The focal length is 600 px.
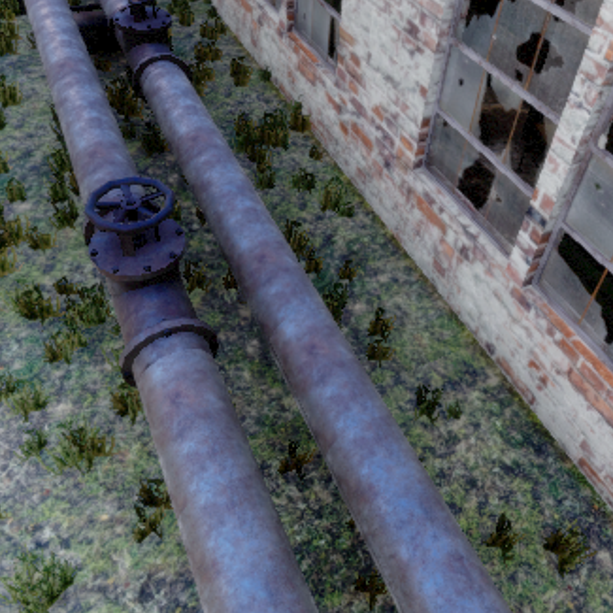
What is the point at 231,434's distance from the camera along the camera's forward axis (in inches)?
171

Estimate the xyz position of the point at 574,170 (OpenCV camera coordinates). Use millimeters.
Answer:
(2147, -1086, 4496)

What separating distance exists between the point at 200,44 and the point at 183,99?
3.68 meters

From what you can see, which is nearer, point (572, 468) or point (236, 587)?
point (236, 587)

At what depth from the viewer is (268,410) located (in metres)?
5.92

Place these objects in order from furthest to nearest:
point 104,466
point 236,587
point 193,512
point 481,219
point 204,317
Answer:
point 204,317
point 481,219
point 104,466
point 193,512
point 236,587

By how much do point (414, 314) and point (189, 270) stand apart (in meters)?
2.50

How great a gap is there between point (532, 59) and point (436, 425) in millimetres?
8521

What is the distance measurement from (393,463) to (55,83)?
6.04 m

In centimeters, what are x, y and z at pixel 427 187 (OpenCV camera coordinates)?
(136, -134, 646)

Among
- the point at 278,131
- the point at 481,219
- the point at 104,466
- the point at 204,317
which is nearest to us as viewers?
the point at 104,466

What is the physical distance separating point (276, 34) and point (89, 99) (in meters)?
3.55

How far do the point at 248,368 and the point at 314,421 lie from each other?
175cm

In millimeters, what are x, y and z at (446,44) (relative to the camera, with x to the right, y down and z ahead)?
(1380, -2593, 5522)

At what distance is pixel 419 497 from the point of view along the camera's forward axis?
404 centimetres

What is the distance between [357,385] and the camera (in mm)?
4572

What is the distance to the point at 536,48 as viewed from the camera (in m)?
11.3

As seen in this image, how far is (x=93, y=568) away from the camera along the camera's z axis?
16.6 ft

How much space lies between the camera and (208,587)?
3.82 metres

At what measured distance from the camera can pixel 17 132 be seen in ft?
28.3

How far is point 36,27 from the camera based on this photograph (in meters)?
8.30

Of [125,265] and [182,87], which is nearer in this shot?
[125,265]

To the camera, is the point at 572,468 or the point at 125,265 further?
the point at 572,468
